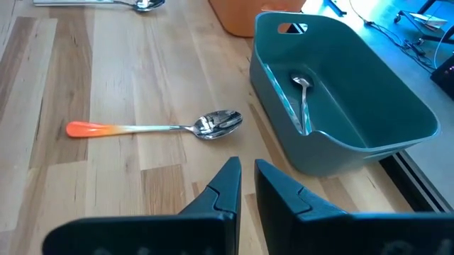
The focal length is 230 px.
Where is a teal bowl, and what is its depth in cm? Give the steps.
Location: (397, 112)
Opposite edges: (266, 114), (380, 59)
Size in pixels = √((380 − 266)² + (114 − 59)²) = 127 px
True size ≈ 15.2 cm
Depth = focal length × true size ÷ size in pixels = 230 × 15.2 ÷ 127 = 27.5 cm
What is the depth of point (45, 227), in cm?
17.1
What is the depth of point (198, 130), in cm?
24.5
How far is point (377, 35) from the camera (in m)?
2.58
